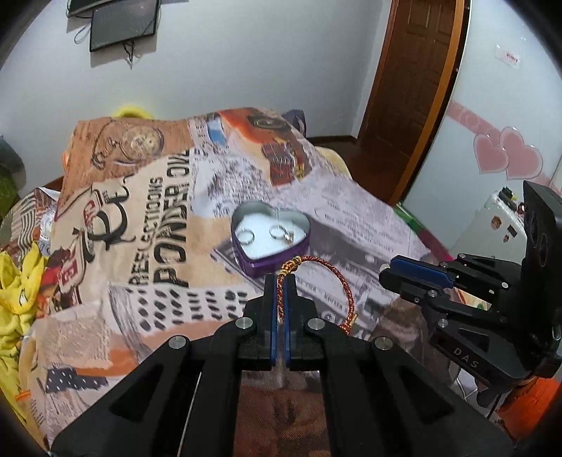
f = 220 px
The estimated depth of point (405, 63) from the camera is 1.25 meters.
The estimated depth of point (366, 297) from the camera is 0.23 meters.
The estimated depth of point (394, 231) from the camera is 0.32 meters.
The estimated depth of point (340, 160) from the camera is 0.59 meters.
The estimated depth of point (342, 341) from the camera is 0.07 meters.
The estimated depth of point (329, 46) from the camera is 1.26 meters.
